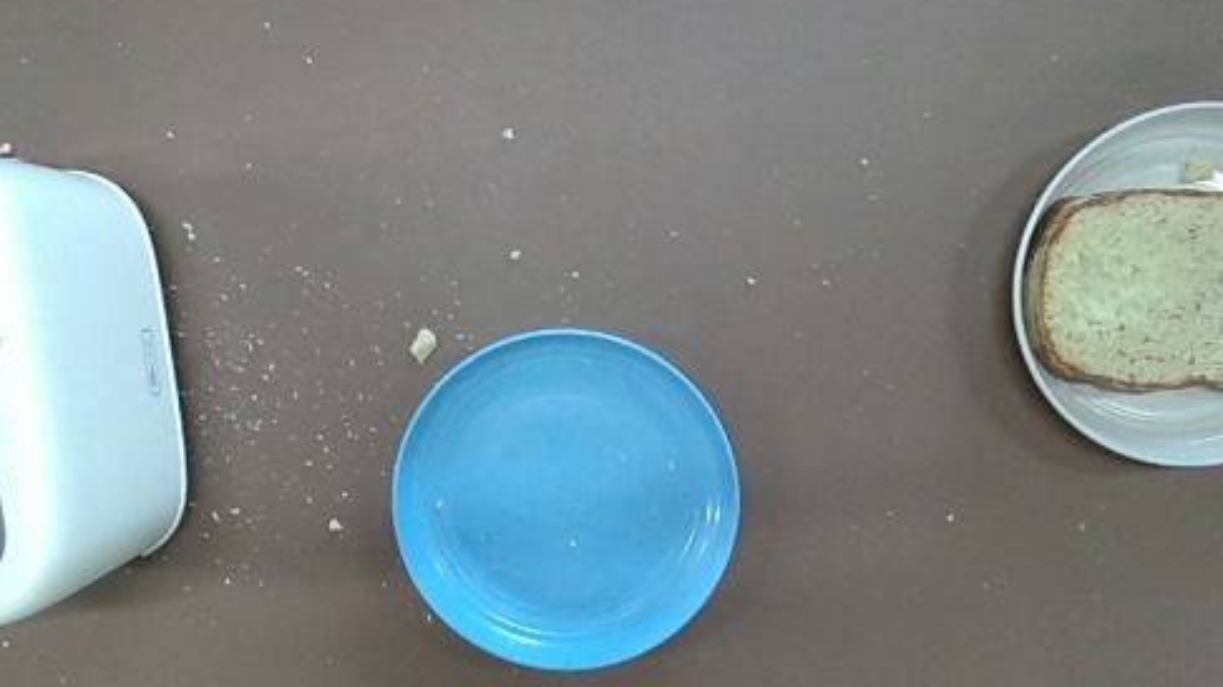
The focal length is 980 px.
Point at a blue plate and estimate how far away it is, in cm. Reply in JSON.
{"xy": [564, 471], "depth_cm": 57.1}
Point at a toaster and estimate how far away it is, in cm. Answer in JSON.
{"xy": [1, 278], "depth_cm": 42.4}
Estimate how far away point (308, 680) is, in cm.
59.8
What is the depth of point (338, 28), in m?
0.561
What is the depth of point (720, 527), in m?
0.553
